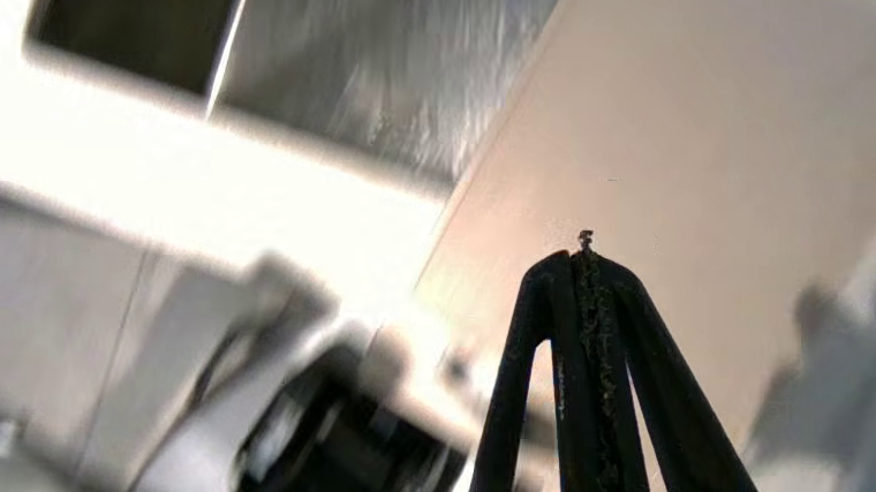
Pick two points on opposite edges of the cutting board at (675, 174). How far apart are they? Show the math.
Real span ≈ 24.0 cm
Edges: (517, 89), (851, 270)
Span in pixels = √((851 − 517)² + (270 − 89)²) = 380 px
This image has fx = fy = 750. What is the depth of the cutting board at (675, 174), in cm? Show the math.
Distance = focal length × real span / span in pixels = 750 × 24.0 / 380 = 47.4 cm
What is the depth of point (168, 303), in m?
1.521
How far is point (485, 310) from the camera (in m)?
0.504
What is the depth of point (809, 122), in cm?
45.5
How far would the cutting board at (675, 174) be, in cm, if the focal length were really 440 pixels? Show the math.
Distance = focal length × real span / span in pixels = 440 × 24.0 / 380 = 27.8 cm
